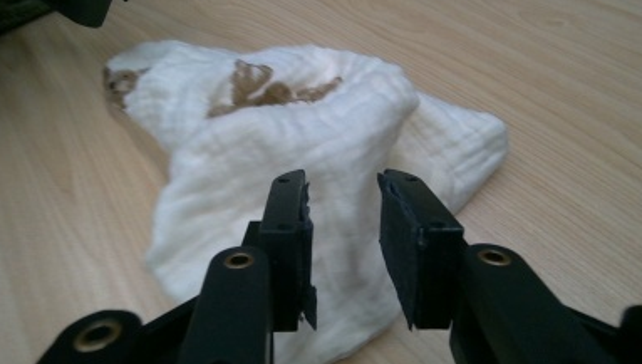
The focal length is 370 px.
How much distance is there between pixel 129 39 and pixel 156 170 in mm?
138

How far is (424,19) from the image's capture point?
252 mm

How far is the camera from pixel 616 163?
17.7 centimetres

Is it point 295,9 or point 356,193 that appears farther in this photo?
point 295,9

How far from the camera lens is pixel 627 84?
0.669ft

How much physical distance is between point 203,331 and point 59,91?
265 mm

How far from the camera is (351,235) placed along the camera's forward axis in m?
0.125

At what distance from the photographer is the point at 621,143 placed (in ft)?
0.600

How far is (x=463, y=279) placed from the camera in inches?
2.67

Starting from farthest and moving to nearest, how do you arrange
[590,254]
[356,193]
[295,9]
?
[295,9] → [590,254] → [356,193]

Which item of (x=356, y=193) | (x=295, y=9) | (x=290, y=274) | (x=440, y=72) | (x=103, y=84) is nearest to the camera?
(x=290, y=274)

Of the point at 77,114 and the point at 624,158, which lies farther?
the point at 77,114

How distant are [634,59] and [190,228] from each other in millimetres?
261

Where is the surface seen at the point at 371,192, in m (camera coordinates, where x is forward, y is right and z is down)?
(0.132, 0.018, 0.004)

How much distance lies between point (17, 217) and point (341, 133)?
0.587ft

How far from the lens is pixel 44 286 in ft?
0.539

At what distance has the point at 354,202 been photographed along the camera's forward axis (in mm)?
128

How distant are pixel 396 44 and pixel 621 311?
183 mm

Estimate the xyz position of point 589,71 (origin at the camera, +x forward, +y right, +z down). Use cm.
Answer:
(21.2, 15.5, -6.4)

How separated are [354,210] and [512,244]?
0.257ft

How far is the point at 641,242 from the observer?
0.155 meters

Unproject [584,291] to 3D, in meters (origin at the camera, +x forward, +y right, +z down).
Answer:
(0.146, 0.103, 0.043)

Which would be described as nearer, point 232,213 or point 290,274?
point 290,274
